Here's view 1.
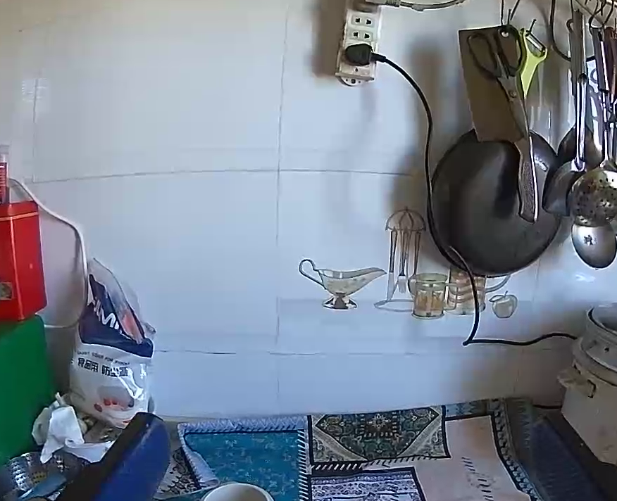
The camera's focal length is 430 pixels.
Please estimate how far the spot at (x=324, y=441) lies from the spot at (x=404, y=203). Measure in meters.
0.430
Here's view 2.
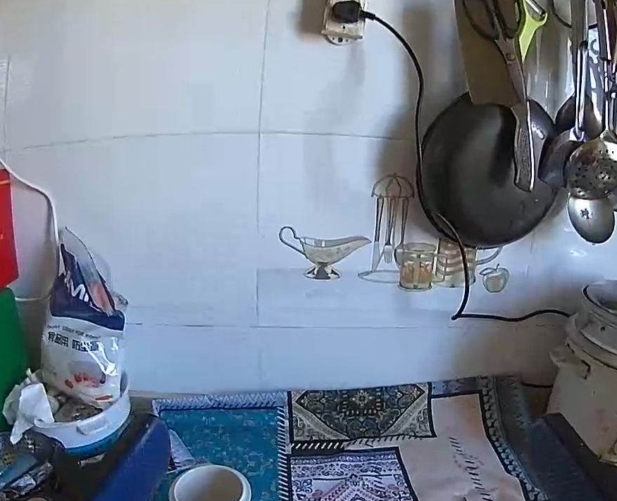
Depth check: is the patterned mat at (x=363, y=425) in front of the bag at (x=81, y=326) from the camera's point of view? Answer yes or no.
no
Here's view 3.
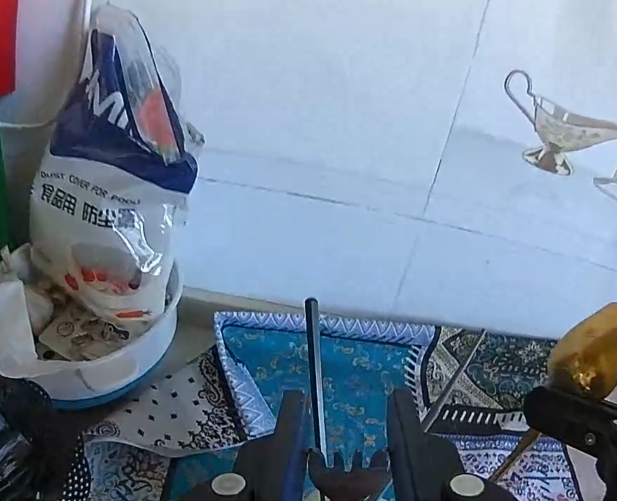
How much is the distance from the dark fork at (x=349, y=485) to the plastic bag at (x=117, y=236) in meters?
0.252
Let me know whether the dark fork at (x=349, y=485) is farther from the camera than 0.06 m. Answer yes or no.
yes
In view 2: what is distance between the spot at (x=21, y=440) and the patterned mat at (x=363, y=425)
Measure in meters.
0.556
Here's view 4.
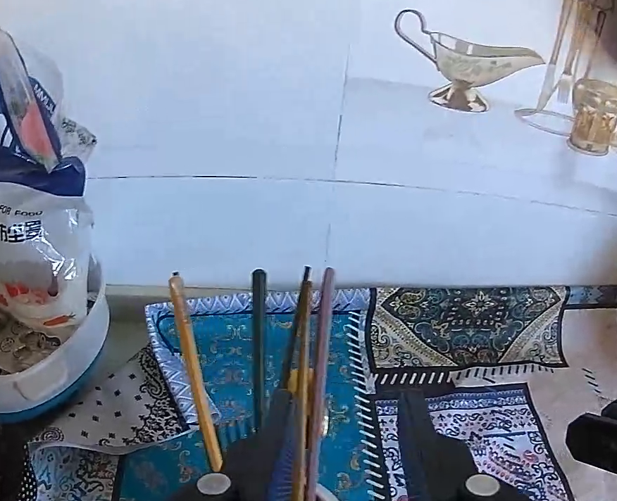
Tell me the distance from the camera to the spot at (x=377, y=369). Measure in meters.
0.430
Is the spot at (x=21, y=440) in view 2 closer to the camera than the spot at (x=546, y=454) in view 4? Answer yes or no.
no
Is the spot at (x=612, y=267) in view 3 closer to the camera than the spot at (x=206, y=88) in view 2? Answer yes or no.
yes
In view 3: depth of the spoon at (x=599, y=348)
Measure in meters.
0.143
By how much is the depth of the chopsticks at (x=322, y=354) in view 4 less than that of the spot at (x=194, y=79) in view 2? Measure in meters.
0.357
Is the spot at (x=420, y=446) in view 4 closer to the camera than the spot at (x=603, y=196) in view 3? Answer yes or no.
yes
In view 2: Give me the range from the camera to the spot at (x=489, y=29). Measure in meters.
0.497
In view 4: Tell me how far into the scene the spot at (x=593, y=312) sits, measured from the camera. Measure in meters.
0.460
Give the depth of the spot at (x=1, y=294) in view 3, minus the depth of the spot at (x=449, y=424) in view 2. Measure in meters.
-0.405
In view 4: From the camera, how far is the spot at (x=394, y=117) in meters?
0.352
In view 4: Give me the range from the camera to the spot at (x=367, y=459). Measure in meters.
0.342
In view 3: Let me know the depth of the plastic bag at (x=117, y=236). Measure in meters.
0.297
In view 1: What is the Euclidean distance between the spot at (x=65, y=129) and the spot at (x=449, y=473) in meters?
0.867
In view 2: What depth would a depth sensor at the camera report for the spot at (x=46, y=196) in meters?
0.605
